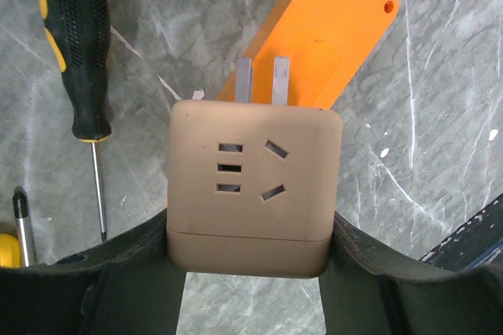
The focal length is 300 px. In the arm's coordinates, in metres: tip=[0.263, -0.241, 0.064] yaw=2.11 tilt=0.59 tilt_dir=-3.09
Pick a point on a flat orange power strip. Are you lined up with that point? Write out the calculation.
Flat orange power strip: at (321, 49)
Spot straight below the gripper: (255, 204)
Gap right in the picture ≈ 0.040 m
Gap up in the picture ≈ 0.072 m
Picture right, in the arm's axes = (cos(yaw), sin(yaw)) = (cos(2.11), sin(2.11)) = (-0.513, 0.858)
Picture up, in the arm's axes = (-sin(yaw), cos(yaw)) = (-0.858, -0.513)
Move = gap right × picture right + gap up × picture up = 0.040 × (-0.513, 0.858) + 0.072 × (-0.858, -0.513) = (-0.082, -0.003) m
New position = tip + move = (0.263, -0.241) + (-0.082, -0.003) = (0.181, -0.244) m
Distance to move = √((-0.082)² + (-0.003)²) = 0.082 m
Lined up (within 0.02 m)? 0.082 ≥ 0.02, so no
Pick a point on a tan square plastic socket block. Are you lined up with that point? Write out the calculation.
Tan square plastic socket block: at (254, 175)
Spot straight below the gripper: (255, 204)
Gap right in the picture ≈ -0.013 m
Gap up in the picture ≈ 0.035 m
Picture right, in the arm's axes = (cos(yaw), sin(yaw)) = (cos(2.11), sin(2.11)) = (-0.513, 0.858)
Picture up, in the arm's axes = (-sin(yaw), cos(yaw)) = (-0.858, -0.513)
Move = gap right × picture right + gap up × picture up = -0.013 × (-0.513, 0.858) + 0.035 × (-0.858, -0.513) = (-0.023, -0.029) m
New position = tip + move = (0.263, -0.241) + (-0.023, -0.029) = (0.240, -0.270) m
Distance to move = √((-0.023)² + (-0.029)²) = 0.037 m
Lined up (within 0.02 m)? 0.037 ≥ 0.02, so no
